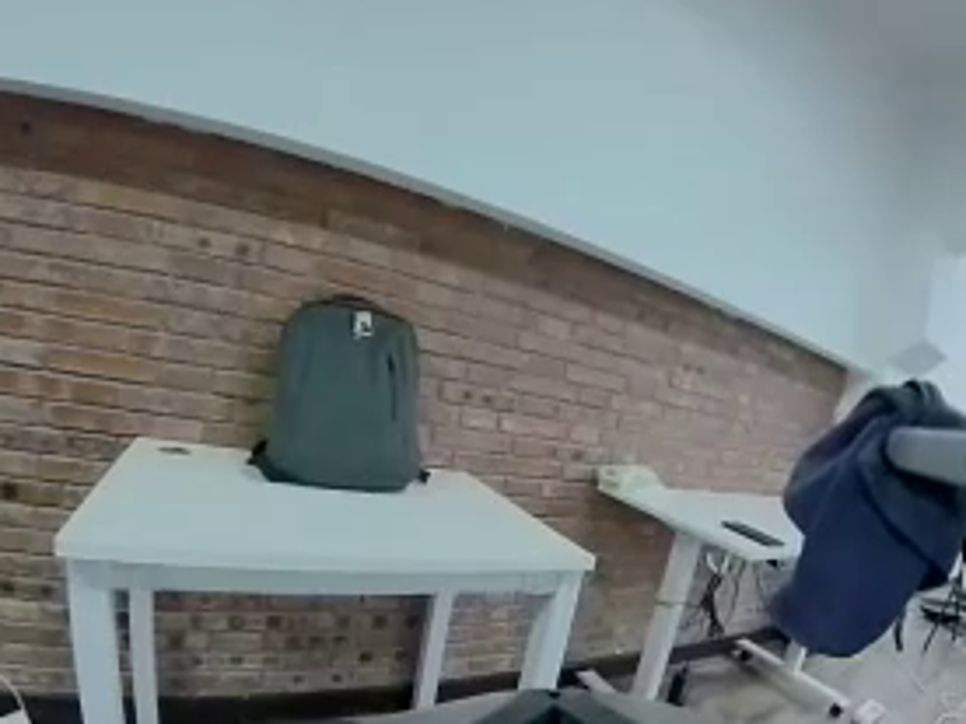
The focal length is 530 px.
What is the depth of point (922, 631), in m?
2.81
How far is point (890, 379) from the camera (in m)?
2.19
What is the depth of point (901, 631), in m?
2.73
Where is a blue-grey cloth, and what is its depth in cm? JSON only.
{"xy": [887, 536], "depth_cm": 28.3}
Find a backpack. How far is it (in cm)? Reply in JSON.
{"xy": [348, 375], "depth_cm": 99.9}
